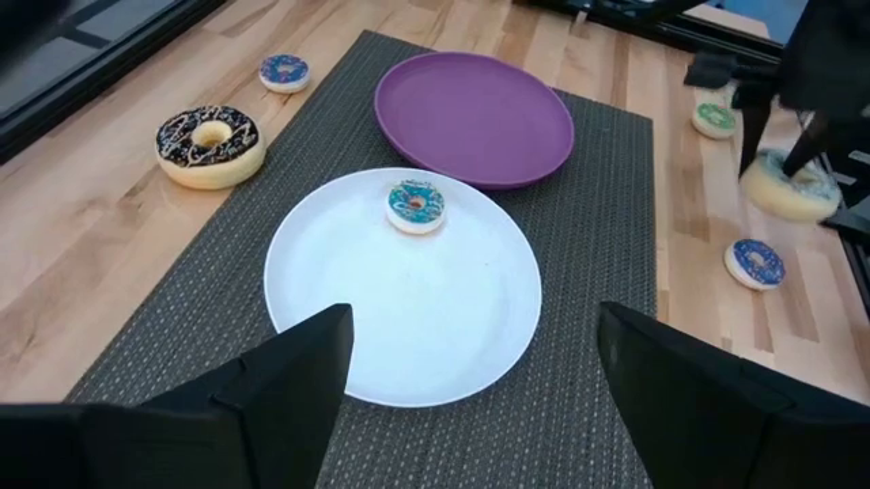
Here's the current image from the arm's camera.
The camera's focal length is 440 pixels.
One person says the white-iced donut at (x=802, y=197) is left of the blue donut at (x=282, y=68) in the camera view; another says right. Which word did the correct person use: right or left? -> right
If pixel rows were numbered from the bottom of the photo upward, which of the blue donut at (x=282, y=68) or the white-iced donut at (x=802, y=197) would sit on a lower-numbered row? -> the white-iced donut
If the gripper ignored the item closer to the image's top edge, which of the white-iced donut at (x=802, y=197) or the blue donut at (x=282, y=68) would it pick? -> the white-iced donut
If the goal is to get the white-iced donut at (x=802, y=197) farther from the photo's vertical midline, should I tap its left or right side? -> left
